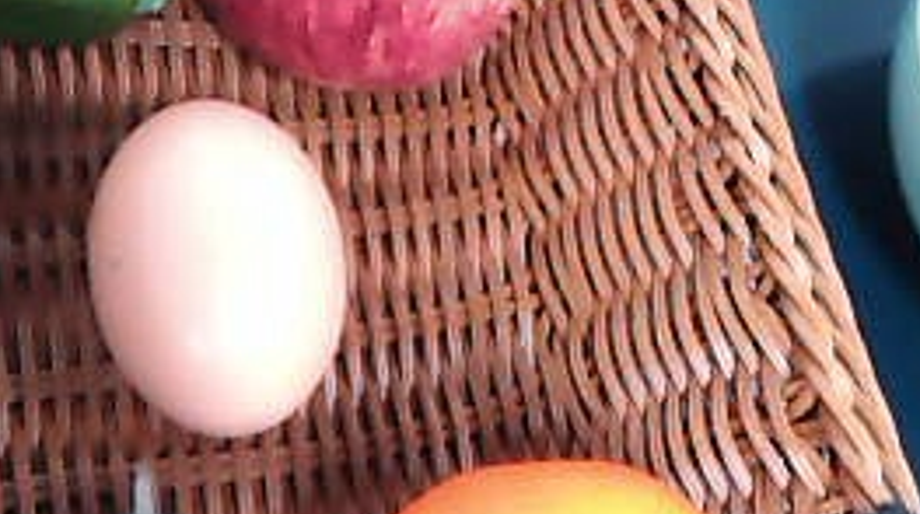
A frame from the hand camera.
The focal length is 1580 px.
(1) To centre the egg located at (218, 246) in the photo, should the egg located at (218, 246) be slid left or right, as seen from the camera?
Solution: right
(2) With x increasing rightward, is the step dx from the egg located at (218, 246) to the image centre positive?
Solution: yes
